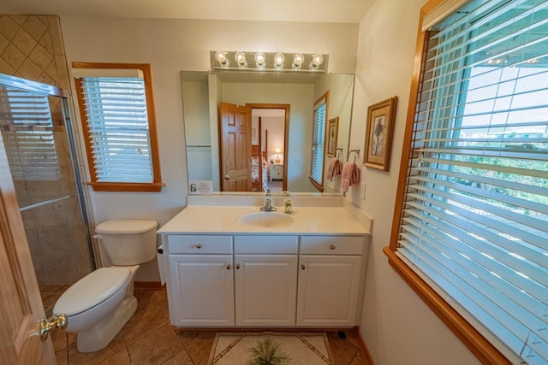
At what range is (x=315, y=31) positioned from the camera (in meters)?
1.68

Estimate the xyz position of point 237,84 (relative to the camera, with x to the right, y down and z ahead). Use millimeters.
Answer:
(-304, -823, 1790)

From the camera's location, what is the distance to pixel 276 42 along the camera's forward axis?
1684 mm

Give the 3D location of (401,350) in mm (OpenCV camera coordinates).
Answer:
(656, 866, 1105)

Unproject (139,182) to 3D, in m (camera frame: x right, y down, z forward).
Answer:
(-1.18, 0.00, 1.88)

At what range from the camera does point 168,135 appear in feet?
5.92

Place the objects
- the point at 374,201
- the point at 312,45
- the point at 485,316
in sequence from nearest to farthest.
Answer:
the point at 485,316 < the point at 374,201 < the point at 312,45

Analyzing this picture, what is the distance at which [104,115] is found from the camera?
1.76 metres

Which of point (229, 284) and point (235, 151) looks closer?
point (229, 284)

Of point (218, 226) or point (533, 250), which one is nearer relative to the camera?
point (533, 250)

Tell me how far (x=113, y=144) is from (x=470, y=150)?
233cm

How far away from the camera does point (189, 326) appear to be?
1.58 metres

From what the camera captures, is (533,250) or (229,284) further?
(229,284)

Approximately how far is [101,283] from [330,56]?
2.40m

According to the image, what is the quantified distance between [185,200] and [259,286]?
0.99 metres

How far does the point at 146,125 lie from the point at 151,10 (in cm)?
81

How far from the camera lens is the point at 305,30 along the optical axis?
168 cm

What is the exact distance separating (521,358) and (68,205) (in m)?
2.85

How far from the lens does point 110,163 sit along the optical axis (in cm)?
185

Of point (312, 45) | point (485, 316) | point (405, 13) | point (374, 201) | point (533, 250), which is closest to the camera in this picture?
point (533, 250)

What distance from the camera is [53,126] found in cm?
174

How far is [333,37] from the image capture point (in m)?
1.69

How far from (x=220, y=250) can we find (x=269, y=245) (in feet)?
1.08
